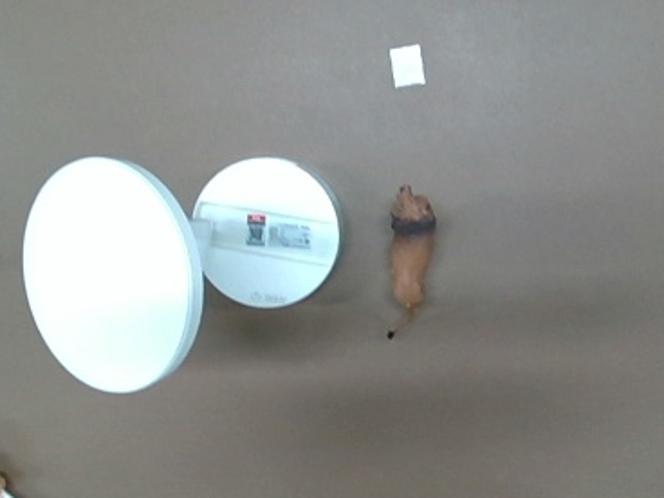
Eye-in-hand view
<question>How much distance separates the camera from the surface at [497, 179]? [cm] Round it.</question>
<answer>55 centimeters.</answer>
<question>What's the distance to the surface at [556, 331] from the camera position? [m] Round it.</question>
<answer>0.56 meters.</answer>
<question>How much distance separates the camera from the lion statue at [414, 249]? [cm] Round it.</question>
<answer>51 centimeters.</answer>
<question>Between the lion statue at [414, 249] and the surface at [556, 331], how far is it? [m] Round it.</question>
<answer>0.15 meters.</answer>
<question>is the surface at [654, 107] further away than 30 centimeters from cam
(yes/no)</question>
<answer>Yes.</answer>
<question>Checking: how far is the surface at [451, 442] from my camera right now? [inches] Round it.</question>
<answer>23 inches.</answer>
